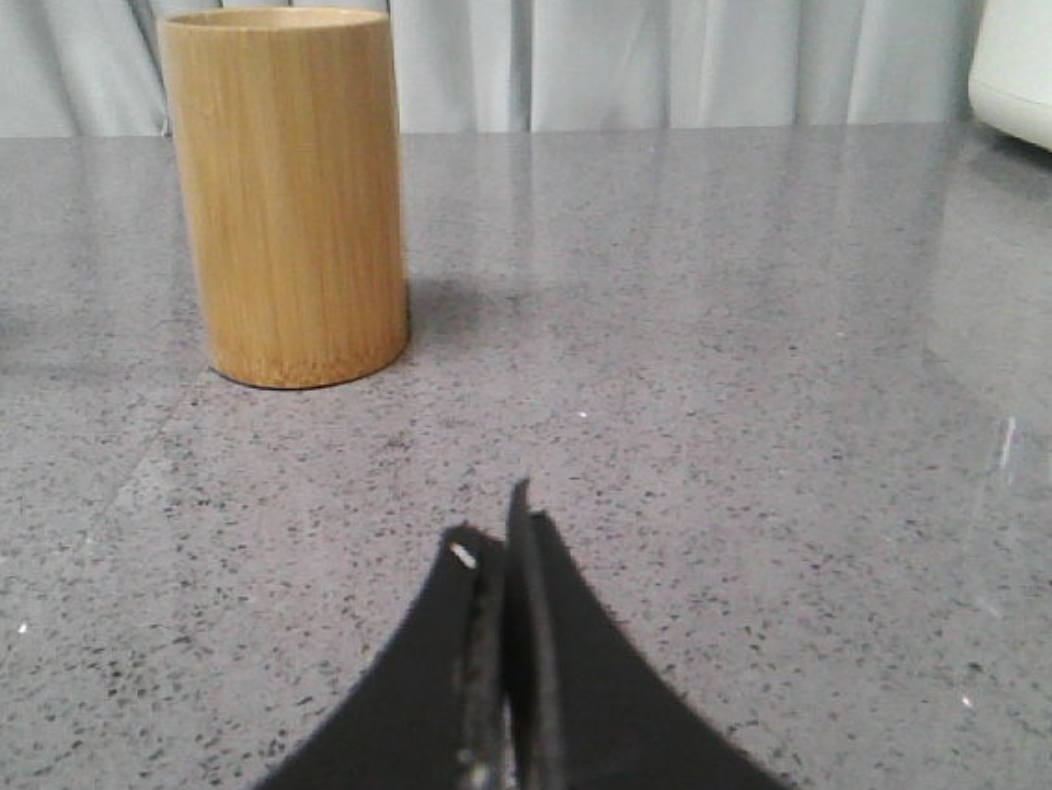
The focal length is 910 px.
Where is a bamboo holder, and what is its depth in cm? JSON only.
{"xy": [281, 92], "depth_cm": 30.0}
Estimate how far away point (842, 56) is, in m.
0.714
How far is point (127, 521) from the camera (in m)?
0.274
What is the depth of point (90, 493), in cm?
28.8
